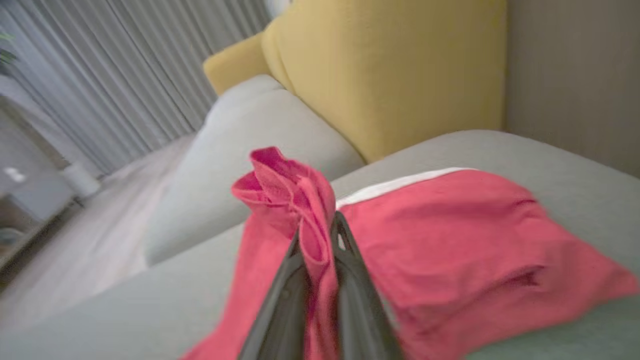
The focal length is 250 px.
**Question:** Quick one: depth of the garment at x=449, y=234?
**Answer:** 19.5 centimeters

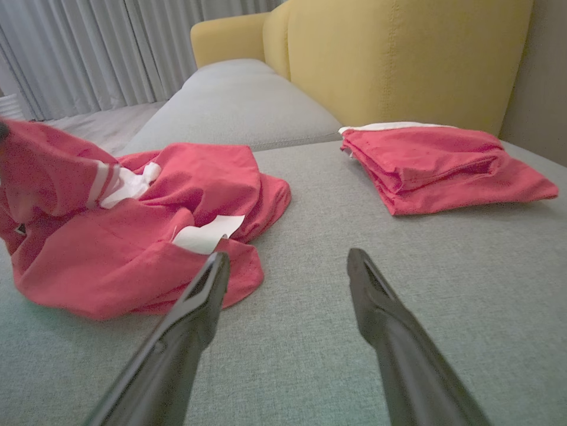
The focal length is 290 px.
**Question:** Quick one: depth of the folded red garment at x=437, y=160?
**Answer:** 26.7 centimeters

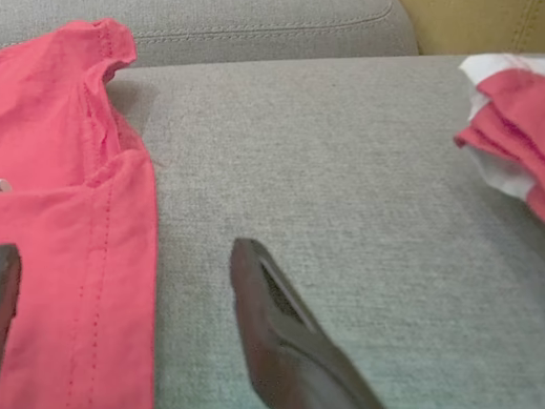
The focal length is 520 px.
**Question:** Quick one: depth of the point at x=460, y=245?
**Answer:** 17.1 centimeters

